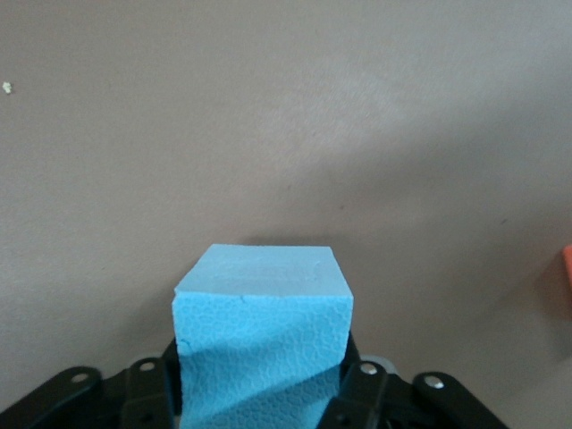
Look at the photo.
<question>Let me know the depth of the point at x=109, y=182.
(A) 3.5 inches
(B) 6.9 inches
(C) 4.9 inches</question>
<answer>B</answer>
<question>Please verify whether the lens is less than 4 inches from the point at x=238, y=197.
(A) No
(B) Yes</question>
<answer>A</answer>
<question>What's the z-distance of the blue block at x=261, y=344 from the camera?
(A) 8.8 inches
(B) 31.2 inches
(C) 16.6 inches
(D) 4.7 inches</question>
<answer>D</answer>
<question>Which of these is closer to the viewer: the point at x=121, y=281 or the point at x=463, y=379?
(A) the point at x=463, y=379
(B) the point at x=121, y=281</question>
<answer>B</answer>
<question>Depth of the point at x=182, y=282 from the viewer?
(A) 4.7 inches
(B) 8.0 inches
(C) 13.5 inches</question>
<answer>A</answer>
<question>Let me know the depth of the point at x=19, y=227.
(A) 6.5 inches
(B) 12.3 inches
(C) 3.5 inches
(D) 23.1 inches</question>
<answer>A</answer>
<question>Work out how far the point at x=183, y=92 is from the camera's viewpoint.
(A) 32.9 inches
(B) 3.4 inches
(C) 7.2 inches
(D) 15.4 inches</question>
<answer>C</answer>
